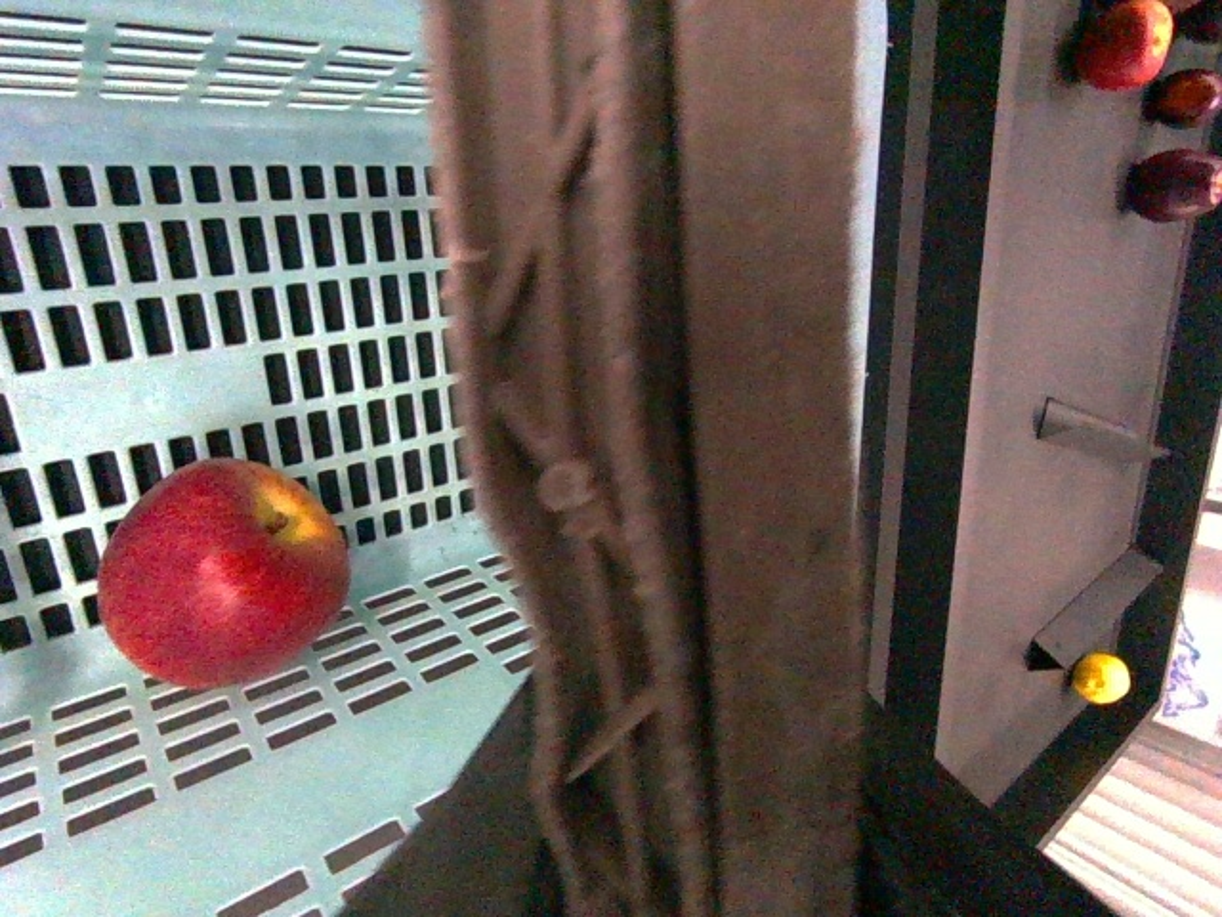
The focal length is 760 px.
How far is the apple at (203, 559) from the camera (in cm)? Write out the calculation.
Physical size ≈ 7.7 cm
Edges: (141, 498), (297, 653)
Apparent size = √((297 − 141)² + (653 − 498)²) = 220 px
Depth = focal length × physical size / apparent size = 760 × 7.7 / 220 = 26.6 cm
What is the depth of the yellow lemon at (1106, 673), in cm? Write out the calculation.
Physical size ≈ 7.6 cm
Edges: (1084, 696), (1120, 660)
Apparent size = √((1120 − 1084)² + (696 − 660)²) = 51 px
Depth = focal length × physical size / apparent size = 760 × 7.6 / 51 = 113.3 cm
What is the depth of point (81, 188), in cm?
26.0
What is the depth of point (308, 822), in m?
0.236
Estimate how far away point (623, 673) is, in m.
0.070
